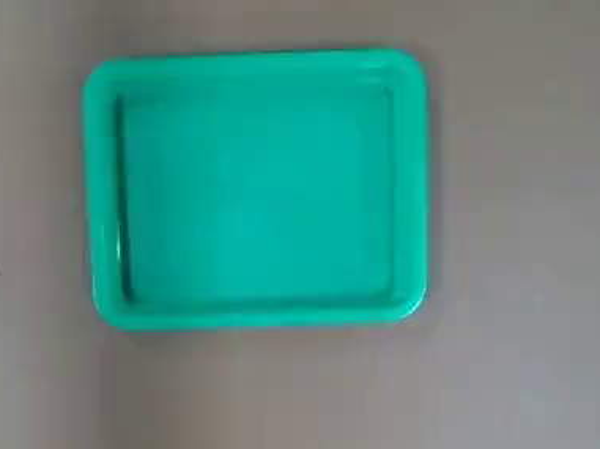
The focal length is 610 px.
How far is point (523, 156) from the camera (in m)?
0.612
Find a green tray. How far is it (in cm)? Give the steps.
Position in the image: (259, 186)
Endpoints: (86, 196), (429, 184)
Size in the image = √((429 − 86)² + (196 − 184)²) = 343 px
Real size ≈ 33.9 cm
Depth = focal length × real size / size in the image = 610 × 33.9 / 343 = 60.3 cm
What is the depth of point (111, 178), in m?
0.612
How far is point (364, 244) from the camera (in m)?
0.625
